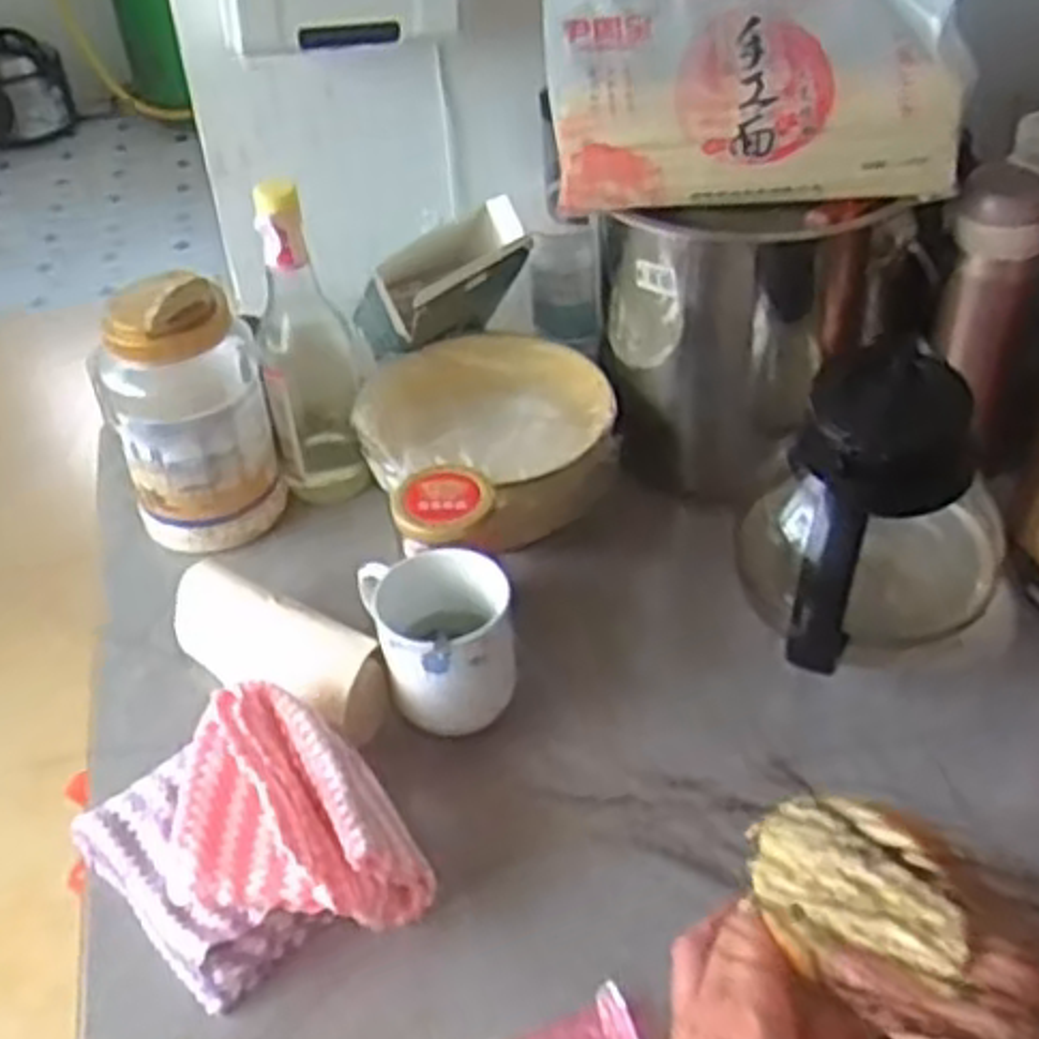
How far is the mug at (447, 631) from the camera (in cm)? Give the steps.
Edges: (443, 547), (443, 738)
Physical size: about 11.2 cm
Size in the image = 738 - 547 = 191 px
Focal length: about 1220 px
Distance from the camera = focal length * physical size / size in the image = 1220 * 11.2 / 191 = 71.5 cm
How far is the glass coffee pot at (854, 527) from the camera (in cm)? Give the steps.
Edges: (881, 340), (881, 651)
Physical size: about 18.0 cm
Size in the image = 651 - 340 = 311 px
Distance from the camera = focal length * physical size / size in the image = 1220 * 18.0 / 311 = 70.6 cm
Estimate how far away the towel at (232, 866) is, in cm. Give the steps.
Edges: (216, 693), (408, 924)
Physical size: about 16.0 cm
Size in the image = sqrt((408 - 216)^2 + (924 - 693)^2) = 300 px
Distance from the camera = focal length * physical size / size in the image = 1220 * 16.0 / 300 = 65.1 cm
